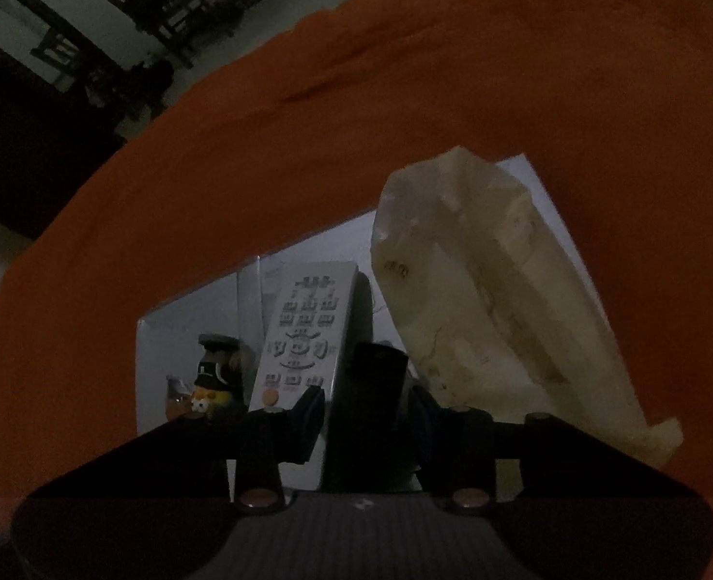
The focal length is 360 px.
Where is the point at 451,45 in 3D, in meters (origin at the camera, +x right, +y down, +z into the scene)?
(0.089, -0.244, 0.291)

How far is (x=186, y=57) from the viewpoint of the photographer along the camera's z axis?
1.67m

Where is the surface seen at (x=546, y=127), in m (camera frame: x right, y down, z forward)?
(0.141, -0.126, 0.228)

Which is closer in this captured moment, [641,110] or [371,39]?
[641,110]

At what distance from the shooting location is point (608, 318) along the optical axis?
175mm

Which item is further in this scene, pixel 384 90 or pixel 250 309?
pixel 384 90

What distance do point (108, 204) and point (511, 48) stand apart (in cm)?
54.8

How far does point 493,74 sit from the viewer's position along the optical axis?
10.26 inches

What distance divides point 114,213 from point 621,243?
1.845 feet

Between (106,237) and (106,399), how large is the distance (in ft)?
0.74

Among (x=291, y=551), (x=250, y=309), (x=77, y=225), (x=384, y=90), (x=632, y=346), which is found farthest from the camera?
(x=77, y=225)

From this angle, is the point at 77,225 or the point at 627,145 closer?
the point at 627,145

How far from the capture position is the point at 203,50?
5.445 feet

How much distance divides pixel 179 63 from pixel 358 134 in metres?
2.15

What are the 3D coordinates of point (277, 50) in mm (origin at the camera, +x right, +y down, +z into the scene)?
(-107, -318, 397)

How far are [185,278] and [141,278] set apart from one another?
3.11 inches

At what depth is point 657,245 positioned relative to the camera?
0.568 feet

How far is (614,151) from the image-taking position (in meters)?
0.20

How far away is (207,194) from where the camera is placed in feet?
1.12

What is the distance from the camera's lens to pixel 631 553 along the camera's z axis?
3.1 cm

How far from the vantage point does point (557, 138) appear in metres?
0.22

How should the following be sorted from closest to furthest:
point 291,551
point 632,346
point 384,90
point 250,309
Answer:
point 291,551, point 632,346, point 250,309, point 384,90

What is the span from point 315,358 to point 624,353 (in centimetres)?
17.6
